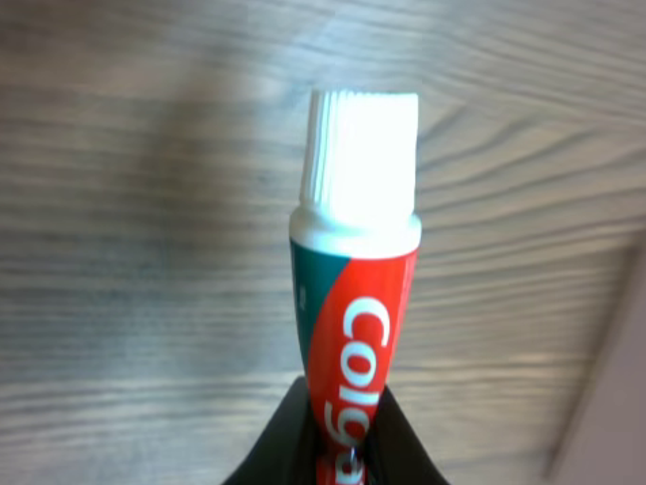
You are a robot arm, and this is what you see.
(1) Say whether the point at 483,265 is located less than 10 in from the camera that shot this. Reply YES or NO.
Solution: YES
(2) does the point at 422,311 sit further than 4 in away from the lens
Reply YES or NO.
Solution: YES
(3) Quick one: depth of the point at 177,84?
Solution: approx. 5.6 in
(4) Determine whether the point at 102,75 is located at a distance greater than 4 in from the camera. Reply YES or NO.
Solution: YES
